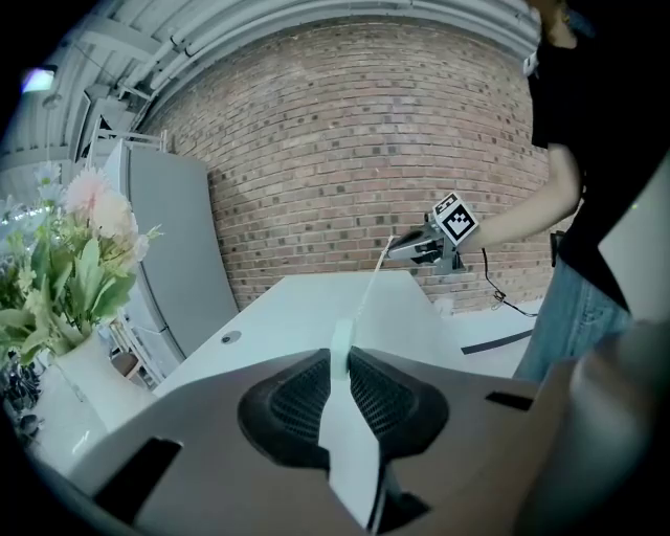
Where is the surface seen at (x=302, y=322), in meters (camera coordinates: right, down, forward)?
(-0.097, 0.142, 0.412)

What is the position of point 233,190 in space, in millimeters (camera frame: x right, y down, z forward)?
(-636, -495, 810)

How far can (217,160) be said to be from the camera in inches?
29.63

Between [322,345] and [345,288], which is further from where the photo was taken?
[345,288]

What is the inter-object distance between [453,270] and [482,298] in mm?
905

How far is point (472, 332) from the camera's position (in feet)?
2.981

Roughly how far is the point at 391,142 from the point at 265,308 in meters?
0.934

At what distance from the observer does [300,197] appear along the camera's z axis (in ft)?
2.591

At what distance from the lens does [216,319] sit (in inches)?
31.76

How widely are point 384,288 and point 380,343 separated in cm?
27.6

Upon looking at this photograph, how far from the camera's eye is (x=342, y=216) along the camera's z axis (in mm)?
800

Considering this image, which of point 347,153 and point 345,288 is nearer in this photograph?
point 345,288

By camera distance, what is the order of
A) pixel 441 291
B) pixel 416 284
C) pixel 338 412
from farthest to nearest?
pixel 441 291
pixel 416 284
pixel 338 412

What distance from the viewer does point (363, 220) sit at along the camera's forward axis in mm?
794

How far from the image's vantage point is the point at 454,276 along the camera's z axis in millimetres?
826

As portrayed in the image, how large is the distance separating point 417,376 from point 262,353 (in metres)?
0.349

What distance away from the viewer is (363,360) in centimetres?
9.3
